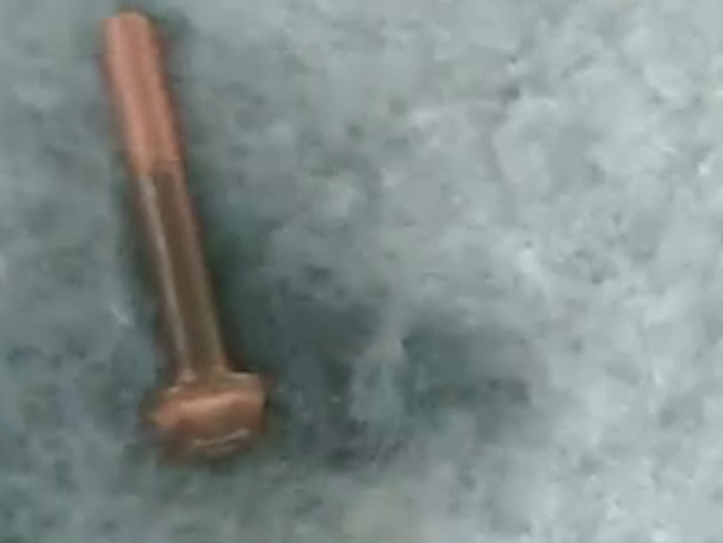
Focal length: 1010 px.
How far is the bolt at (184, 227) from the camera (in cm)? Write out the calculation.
True size ≈ 6.7 cm
Edge pixels: (159, 32), (214, 456)
Size in pixels = √((214 - 159)² + (456 - 32)²) = 428 px
Depth = focal length × true size / size in pixels = 1010 × 6.7 / 428 = 15.8 cm
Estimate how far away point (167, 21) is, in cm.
16.1
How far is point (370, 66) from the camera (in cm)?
16.3
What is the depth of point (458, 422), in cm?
15.9
